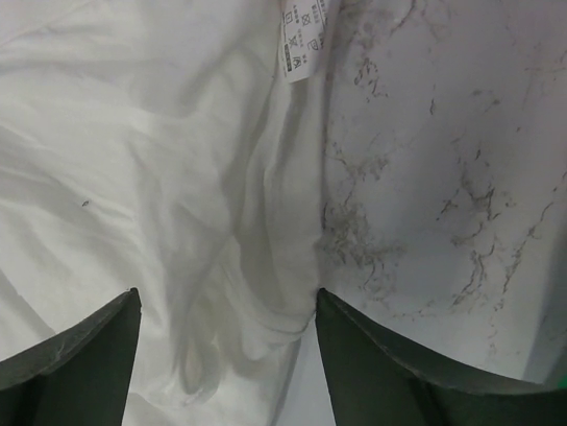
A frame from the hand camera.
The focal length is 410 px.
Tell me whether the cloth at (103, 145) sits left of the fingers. Yes.
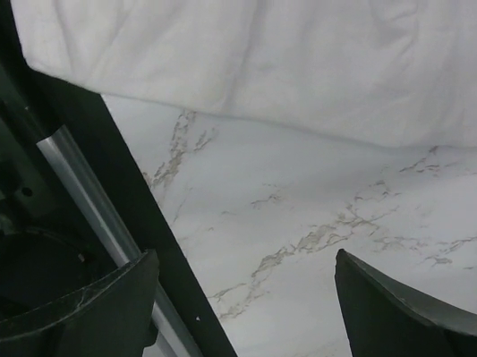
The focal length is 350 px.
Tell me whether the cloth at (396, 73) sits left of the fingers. No.
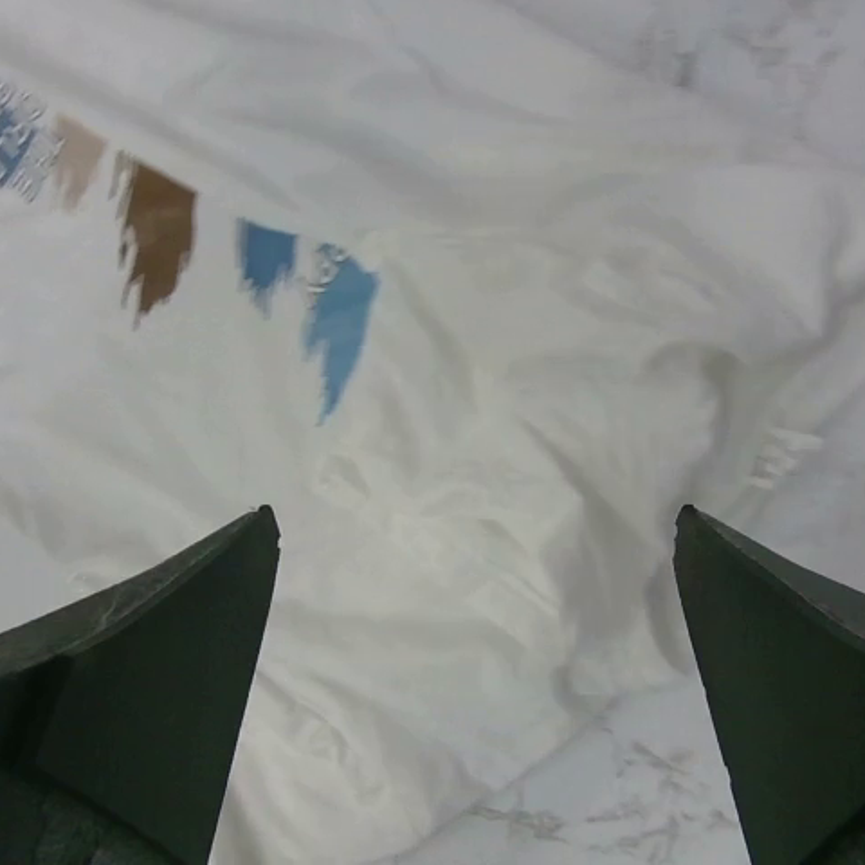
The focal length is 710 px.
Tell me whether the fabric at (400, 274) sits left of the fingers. Yes.
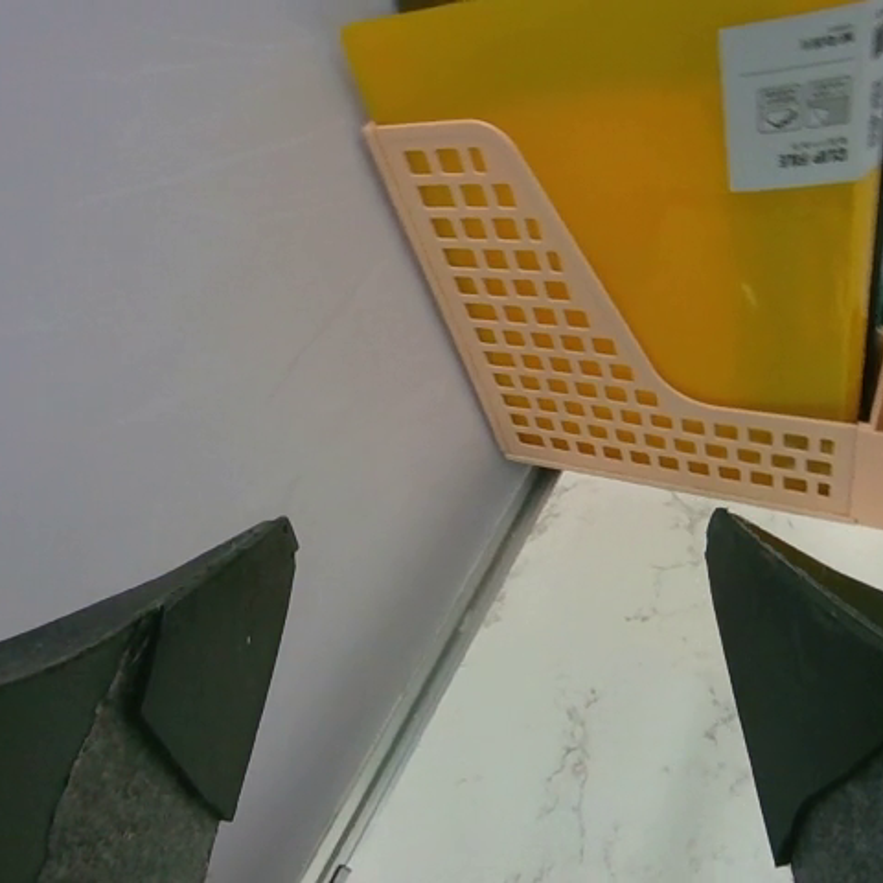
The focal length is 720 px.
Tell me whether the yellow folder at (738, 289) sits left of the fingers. No.
